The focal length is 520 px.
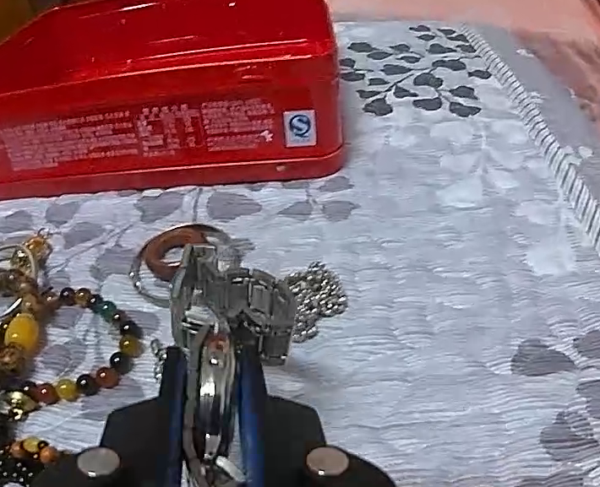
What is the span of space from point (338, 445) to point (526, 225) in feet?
0.471

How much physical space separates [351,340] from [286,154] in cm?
11.4

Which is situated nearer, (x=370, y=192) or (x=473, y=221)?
(x=473, y=221)

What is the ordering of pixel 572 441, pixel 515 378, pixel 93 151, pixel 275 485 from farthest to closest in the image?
pixel 93 151 → pixel 515 378 → pixel 572 441 → pixel 275 485

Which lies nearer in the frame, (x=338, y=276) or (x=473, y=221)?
(x=338, y=276)

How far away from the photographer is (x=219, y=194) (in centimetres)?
27.0

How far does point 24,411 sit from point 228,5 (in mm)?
376

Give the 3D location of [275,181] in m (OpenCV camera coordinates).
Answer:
(-0.013, -0.033, 0.276)

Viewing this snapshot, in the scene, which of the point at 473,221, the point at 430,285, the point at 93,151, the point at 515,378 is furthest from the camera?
the point at 93,151

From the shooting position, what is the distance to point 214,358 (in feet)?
0.371

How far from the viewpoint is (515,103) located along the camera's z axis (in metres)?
0.334

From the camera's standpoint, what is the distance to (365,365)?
0.181 meters

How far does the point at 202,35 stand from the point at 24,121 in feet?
0.773

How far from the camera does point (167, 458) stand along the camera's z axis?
0.078m

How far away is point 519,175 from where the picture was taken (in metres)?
0.269

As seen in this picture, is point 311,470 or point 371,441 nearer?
point 311,470

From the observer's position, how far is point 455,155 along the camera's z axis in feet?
0.940

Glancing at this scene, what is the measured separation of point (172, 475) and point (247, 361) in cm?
3.7

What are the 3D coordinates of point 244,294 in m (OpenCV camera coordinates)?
(-0.014, 0.013, 0.131)

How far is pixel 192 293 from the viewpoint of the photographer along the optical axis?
0.138 metres

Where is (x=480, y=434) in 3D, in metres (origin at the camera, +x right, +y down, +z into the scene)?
(0.061, 0.061, 0.155)

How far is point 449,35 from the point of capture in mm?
449

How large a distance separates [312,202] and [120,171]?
0.343 ft
